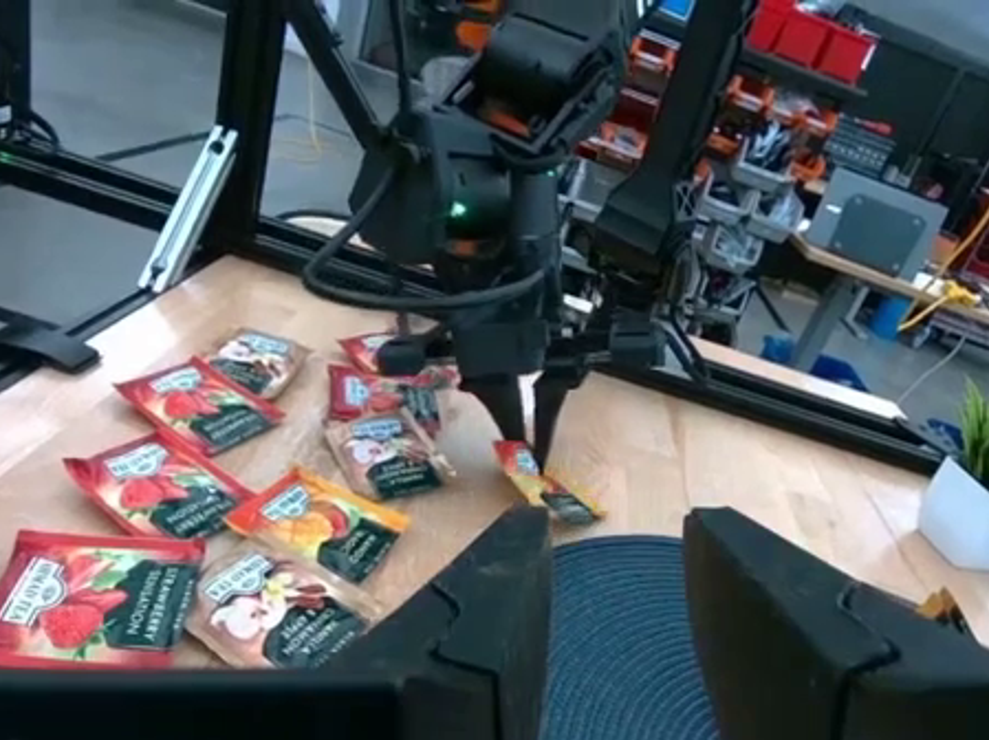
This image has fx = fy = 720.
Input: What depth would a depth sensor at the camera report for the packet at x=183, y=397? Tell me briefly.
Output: The depth is 42.5 centimetres.
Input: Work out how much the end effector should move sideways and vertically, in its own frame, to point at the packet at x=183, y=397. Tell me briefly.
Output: The gripper should go 22.8 centimetres left and 9.2 centimetres down.
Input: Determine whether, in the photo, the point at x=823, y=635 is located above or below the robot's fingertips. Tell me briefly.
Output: In the photo, the point at x=823, y=635 is below the robot's fingertips.
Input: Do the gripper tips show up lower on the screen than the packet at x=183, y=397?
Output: Yes.
